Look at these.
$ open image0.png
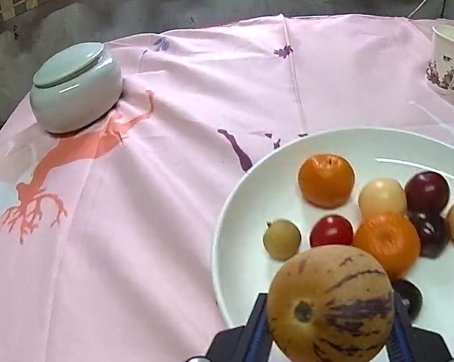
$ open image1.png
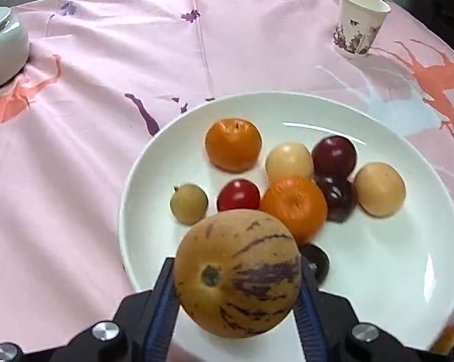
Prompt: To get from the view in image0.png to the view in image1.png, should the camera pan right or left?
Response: right

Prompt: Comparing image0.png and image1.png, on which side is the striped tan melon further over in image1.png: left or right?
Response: left

